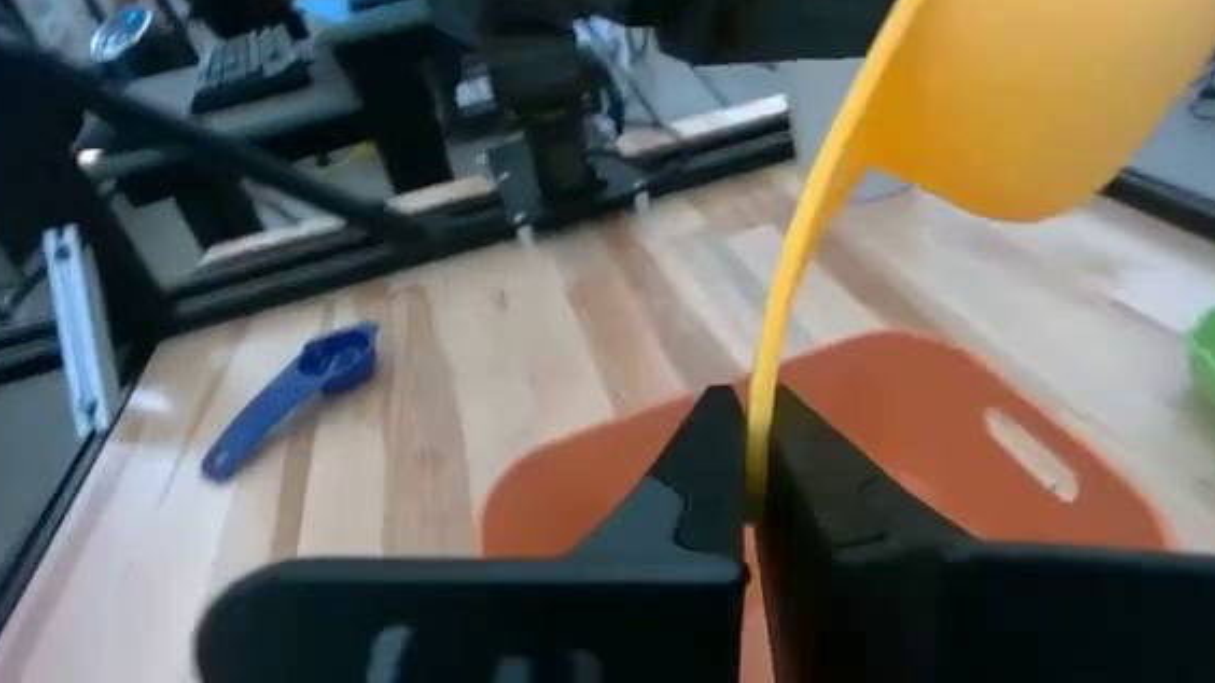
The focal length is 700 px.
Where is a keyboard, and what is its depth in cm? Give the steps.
Location: (242, 67)
Edge pixels: (198, 81), (303, 51)
Apparent span = √((303 − 198)² + (81 − 51)²) = 109 px
Physical span ≈ 15.3 cm
Depth = focal length × physical span / apparent span = 700 × 15.3 / 109 = 98.3 cm
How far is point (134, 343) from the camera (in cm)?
54.3
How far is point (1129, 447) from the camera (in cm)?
33.0
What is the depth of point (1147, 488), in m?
0.309
